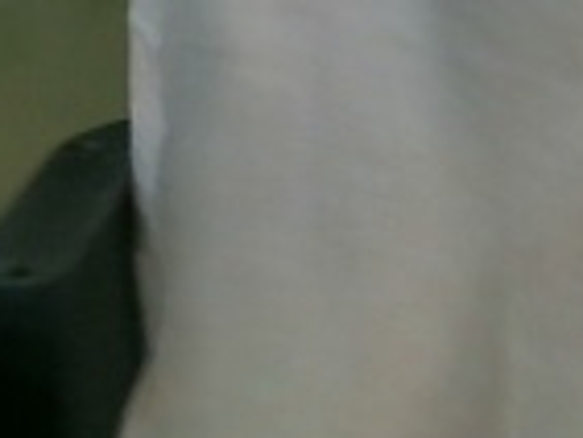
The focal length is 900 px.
In this picture, how far from the camera is pixel column 105, row 183?
Answer:
about 8.8 centimetres
Looking at this photo, is pixel column 287, row 390 or pixel column 64, row 378 farther from where the picture was taken?
Answer:
pixel column 287, row 390
distance camera pixel column 84, row 146
Answer:
about 9.7 centimetres
Is pixel column 200, row 402 at less than 4 centimetres from the camera?
Answer:
no
Estimate depth: pixel column 35, row 369.
Answer:
about 7.3 centimetres
